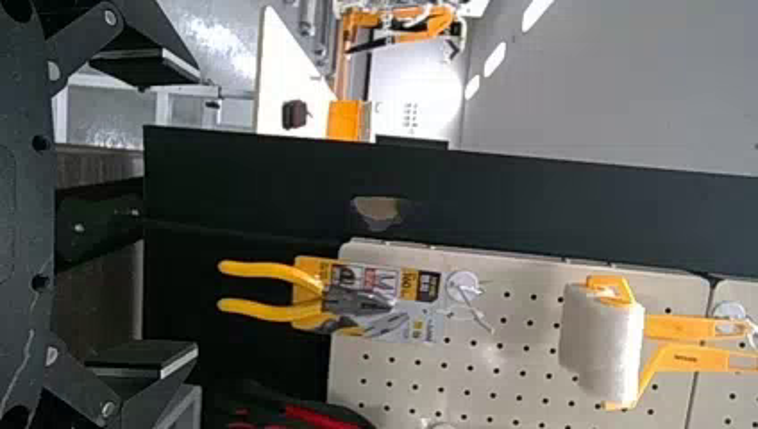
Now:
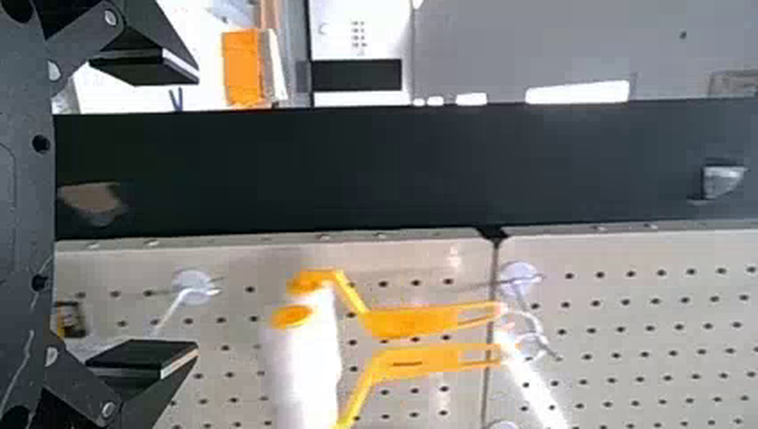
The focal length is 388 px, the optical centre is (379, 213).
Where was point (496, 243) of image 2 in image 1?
[713, 284]
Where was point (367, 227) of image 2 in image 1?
[594, 259]
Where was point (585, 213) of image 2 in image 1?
out of view
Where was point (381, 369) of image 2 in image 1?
[665, 359]
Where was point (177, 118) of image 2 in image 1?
[462, 156]
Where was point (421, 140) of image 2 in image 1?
[647, 194]
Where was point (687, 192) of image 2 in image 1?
out of view
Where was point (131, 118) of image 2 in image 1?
[426, 152]
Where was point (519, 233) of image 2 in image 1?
[727, 278]
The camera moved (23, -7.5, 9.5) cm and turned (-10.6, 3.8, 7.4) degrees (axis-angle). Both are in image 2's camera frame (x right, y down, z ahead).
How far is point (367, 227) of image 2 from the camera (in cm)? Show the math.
Same point in image 1: (594, 259)
Lens distortion: small
Without the rotation = (594, 259) rotated by (10.6, -3.8, -7.4) degrees = (561, 161)
Parallax in x = 561 − 367 = 194 px
Pixels from centre = 561 − 379 = 182 px
Depth = (focal length × move right − pixels from centre × move ahead) ÷ parallax = (388 × 23 − 182 × 9.5) ÷ 194 = (8924 − 1729) ÷ 194 = 7195 ÷ 194 = 37.1 cm
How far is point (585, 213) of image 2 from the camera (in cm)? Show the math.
Same point in image 1: out of view, so can't triangulate
Depth by eye ≈ 36.8 cm
